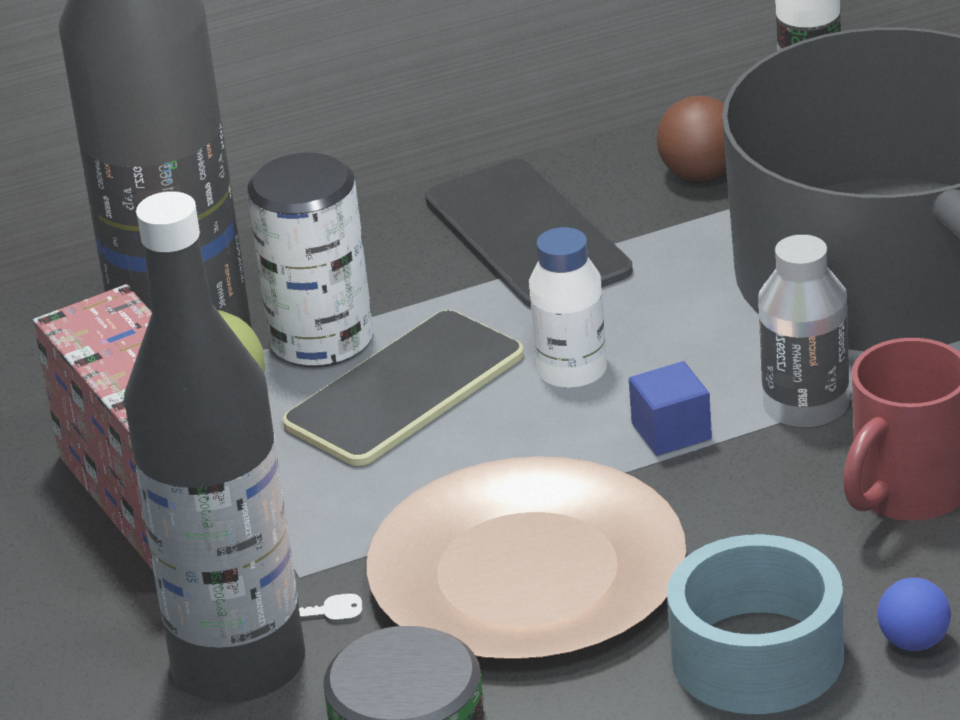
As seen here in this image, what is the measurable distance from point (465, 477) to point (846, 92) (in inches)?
15.79

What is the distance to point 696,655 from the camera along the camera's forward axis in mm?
1858

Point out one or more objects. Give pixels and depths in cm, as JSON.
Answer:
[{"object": "cube", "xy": [670, 408], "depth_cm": 203.9}, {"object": "ball", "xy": [693, 139], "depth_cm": 226.0}]

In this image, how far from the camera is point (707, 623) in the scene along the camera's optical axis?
1924 mm

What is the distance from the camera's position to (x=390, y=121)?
2.612m

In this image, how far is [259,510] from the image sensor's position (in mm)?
1844

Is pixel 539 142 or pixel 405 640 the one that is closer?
pixel 405 640

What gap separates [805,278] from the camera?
201.8 centimetres

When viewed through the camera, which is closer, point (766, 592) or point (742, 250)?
point (766, 592)

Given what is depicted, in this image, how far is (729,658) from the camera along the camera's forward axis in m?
1.844

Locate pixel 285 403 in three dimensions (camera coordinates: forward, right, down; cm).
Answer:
(213.0, -12.0, 2.7)

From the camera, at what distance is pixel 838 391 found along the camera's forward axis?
206.1 cm

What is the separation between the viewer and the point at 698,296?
218.8 cm

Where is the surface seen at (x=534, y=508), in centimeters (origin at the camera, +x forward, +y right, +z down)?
(201.7, 3.2, 8.7)

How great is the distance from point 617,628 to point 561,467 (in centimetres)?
15.3

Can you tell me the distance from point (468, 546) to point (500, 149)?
2.364 feet

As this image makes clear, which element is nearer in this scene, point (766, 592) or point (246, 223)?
point (766, 592)

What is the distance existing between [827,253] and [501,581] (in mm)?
301
